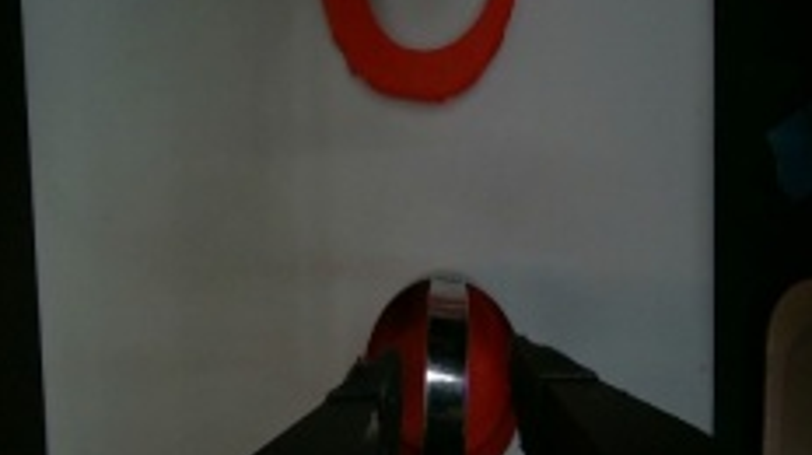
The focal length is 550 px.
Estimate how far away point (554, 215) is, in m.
0.213
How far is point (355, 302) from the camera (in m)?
0.217
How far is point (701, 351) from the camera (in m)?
0.215
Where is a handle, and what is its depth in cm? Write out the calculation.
Pixel: (453, 390)
Opposite edges: (426, 392), (465, 393)
Span in the image = √((465 - 426)² + (393 - 392)²) = 39 px
Actual span ≈ 1.1 cm
Distance = focal length · actual span / span in the image = 550 · 1.1 / 39 = 15.5 cm
